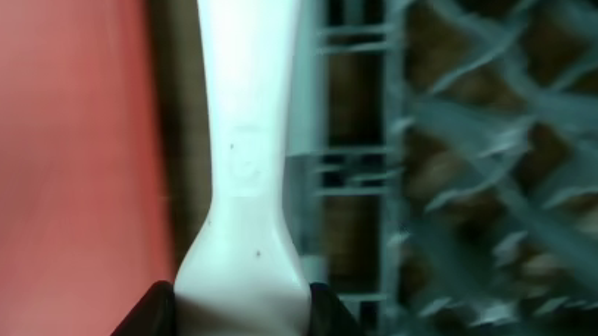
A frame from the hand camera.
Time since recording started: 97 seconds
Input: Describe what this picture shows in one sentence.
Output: A blurry close-up shows a glossy white object with a narrow handle-like part held at the bottom edge, with a red surface on the left and a greenish open lattice structure on the right.
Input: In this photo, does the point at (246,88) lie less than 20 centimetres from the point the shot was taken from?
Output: yes
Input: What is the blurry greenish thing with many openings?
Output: A lattice-sided basket or crate
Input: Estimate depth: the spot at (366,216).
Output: ~23.4 centimetres
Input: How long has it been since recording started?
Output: It has been 97 seconds since recording started.
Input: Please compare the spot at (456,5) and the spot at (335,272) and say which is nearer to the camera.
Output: the spot at (456,5)
